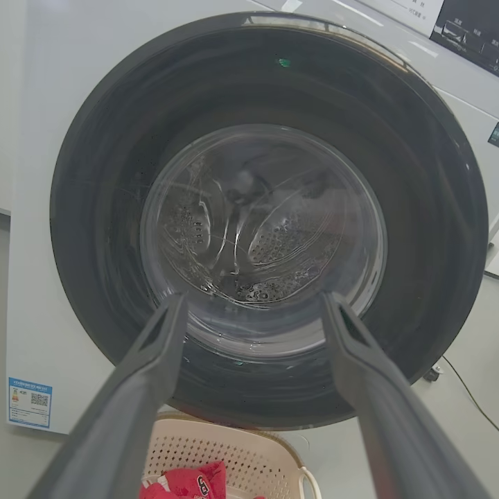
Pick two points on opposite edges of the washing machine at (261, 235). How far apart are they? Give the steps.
Real size: about 51.1 cm
Endpoints: (12, 218), (485, 252)
Size in the image = sqrt((485 - 12)^2 + (252 - 218)^2) = 474 px
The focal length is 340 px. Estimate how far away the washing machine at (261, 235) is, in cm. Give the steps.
Depth = focal length * real size / size in the image = 340 * 51.1 / 474 = 36.7 cm
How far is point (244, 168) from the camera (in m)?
0.396
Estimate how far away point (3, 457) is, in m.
0.494
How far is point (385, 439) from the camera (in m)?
0.062
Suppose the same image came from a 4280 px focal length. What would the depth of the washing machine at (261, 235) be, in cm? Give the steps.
Depth = focal length * real size / size in the image = 4280 * 51.1 / 474 = 461.4 cm
